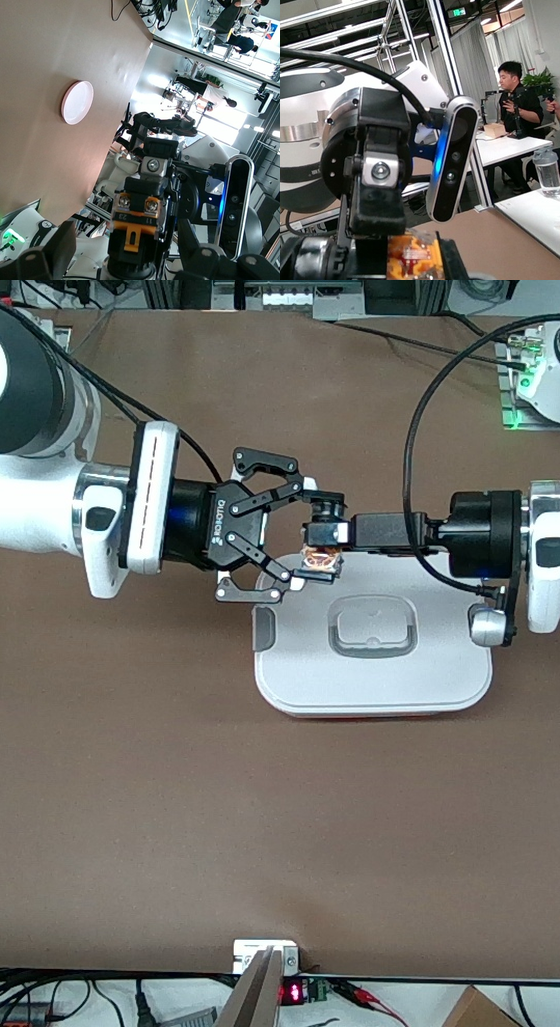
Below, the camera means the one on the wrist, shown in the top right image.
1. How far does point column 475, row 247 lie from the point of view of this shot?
About 108.9 cm
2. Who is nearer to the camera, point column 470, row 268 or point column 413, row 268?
Point column 413, row 268
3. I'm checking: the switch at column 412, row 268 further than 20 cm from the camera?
No
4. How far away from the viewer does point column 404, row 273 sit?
About 12.4 cm
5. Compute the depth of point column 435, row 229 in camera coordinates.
About 130.5 cm
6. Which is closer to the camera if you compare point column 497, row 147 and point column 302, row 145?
Point column 302, row 145
